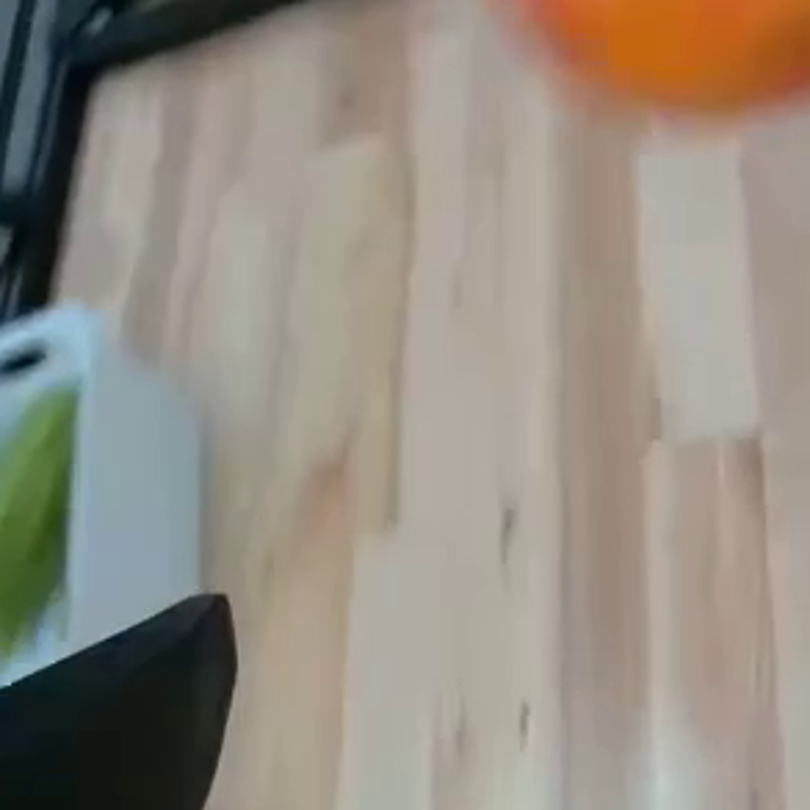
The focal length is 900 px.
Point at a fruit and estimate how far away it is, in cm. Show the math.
Position in the image: (17, 521)
Edges: (2, 656), (22, 414)
Size in pixels = √((22 - 2)² + (656 - 414)²) = 243 px
True size ≈ 11.9 cm
Depth = focal length · true size / size in pixels = 900 · 11.9 / 243 = 44.1 cm
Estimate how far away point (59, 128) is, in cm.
55.8
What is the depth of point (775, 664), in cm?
30.9
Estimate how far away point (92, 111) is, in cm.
57.0
